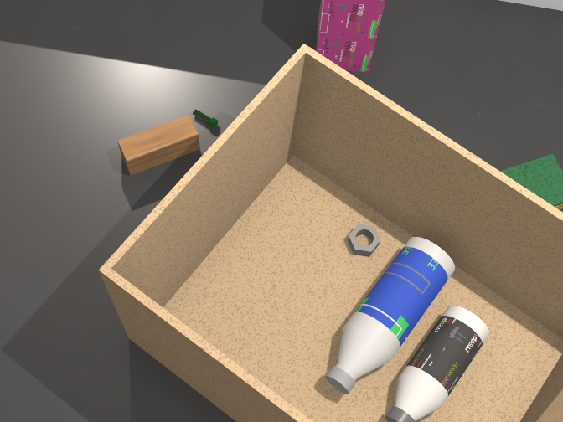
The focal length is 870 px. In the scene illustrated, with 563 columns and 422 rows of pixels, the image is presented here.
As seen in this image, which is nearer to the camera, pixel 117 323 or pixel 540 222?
pixel 540 222

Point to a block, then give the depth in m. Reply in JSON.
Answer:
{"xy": [159, 144], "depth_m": 1.011}

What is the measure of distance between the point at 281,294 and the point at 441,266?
0.180 metres

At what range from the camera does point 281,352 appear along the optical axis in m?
0.953

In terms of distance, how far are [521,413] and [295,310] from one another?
269 millimetres

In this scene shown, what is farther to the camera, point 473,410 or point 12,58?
point 12,58

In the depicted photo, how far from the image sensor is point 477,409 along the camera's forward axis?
3.072 ft

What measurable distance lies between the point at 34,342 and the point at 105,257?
12.1 cm

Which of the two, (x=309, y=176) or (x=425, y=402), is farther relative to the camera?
(x=309, y=176)

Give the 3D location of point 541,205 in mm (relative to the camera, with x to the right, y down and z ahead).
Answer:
(239, -5, 797)

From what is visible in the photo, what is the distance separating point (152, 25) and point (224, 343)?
1.417ft

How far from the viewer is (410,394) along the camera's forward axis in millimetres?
894

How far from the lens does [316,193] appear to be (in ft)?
3.387

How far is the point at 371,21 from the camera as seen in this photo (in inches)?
39.69

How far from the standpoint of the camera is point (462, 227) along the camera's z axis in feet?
3.026

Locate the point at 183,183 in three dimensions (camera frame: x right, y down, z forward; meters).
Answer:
(-0.089, -0.025, 0.791)

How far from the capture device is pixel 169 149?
102.0cm

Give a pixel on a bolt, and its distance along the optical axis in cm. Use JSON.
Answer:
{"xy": [206, 119], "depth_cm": 106.0}

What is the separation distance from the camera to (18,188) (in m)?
1.022
